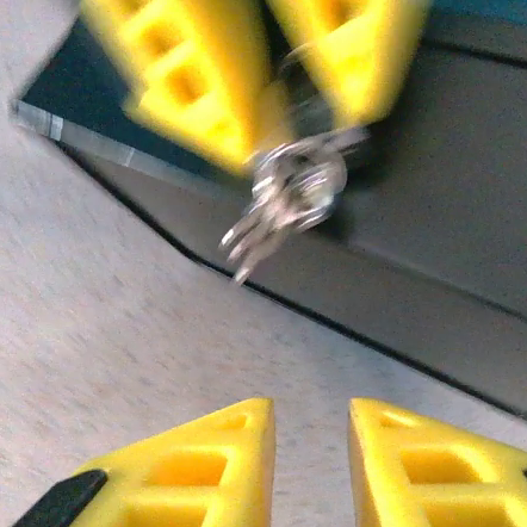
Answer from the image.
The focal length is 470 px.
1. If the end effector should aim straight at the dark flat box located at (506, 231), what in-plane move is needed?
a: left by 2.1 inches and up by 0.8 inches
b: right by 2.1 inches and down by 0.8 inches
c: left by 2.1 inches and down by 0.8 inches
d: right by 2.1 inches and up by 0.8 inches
d
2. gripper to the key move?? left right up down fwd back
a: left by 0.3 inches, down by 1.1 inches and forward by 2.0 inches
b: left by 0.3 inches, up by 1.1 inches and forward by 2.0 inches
b
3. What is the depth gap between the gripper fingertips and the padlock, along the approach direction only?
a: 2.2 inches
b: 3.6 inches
a
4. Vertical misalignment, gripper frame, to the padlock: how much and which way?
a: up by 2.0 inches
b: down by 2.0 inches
a
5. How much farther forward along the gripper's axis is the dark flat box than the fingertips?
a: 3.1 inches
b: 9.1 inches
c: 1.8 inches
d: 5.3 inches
c
